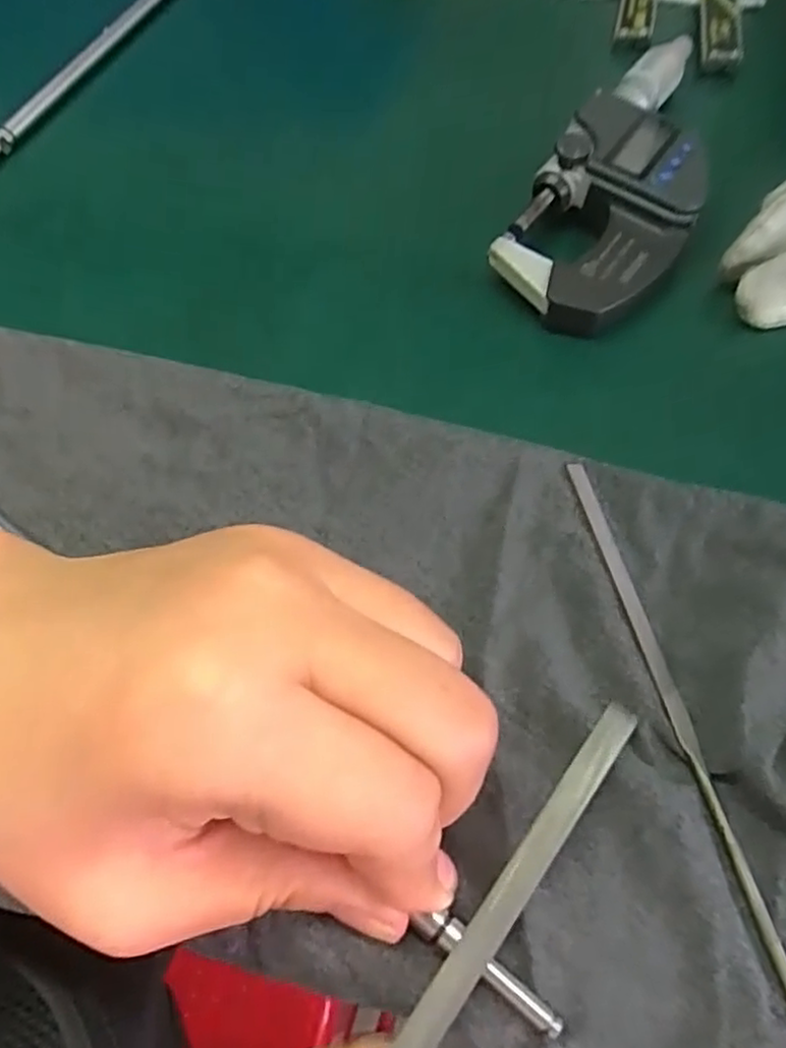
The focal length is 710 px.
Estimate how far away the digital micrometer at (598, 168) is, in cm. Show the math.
Edge pixels: (691, 39), (522, 299)
Real span ≈ 10.9 cm
Span in pixels = √((691 − 522)² + (299 − 39)²) = 310 px
Depth = focal length × real span / span in pixels = 710 × 10.9 / 310 = 25.0 cm
